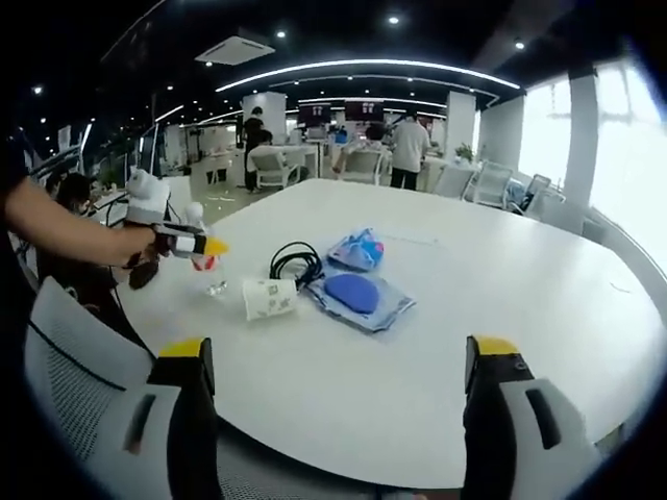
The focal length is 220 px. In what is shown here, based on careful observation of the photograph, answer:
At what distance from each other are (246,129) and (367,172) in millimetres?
2280

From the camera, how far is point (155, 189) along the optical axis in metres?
0.226

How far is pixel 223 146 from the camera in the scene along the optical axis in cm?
497.0

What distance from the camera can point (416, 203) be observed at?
0.909 metres

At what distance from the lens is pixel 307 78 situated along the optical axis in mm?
4405

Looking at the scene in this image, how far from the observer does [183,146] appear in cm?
458.8

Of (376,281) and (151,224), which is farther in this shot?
(376,281)

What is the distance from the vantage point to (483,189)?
200.1 cm

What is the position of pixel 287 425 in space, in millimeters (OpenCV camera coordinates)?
(-58, 208, 186)

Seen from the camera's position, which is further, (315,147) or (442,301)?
(315,147)

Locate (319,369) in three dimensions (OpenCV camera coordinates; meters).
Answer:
(-0.024, 0.166, 0.262)

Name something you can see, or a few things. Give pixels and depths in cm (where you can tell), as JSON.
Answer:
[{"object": "square ceiling vent", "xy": [235, 49]}, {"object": "grey mesh-backed office chair", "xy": [78, 370]}, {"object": "white tabletop", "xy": [438, 344], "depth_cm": 29.3}]

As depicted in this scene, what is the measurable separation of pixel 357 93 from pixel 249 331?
6.826 m

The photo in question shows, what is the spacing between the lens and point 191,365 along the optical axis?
0.067 meters

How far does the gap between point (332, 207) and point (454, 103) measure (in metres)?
5.607

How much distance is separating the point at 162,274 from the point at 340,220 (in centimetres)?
55.3

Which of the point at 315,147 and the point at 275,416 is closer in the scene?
the point at 275,416

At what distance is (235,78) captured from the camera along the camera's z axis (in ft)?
11.879
